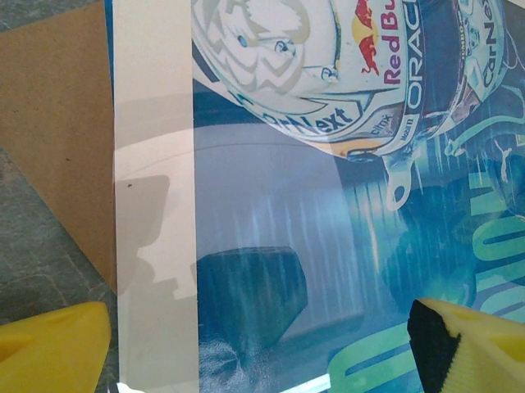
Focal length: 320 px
Prompt: In this picture, the plain brown backing board at pixel 55,85 is left of the gripper or right?
1. right
2. left
Response: 2

Prompt: Along the approach direction, how far is the plain brown backing board at pixel 55,85 past the fingertips? Report lengths in cm.
Response: 3.0 centimeters

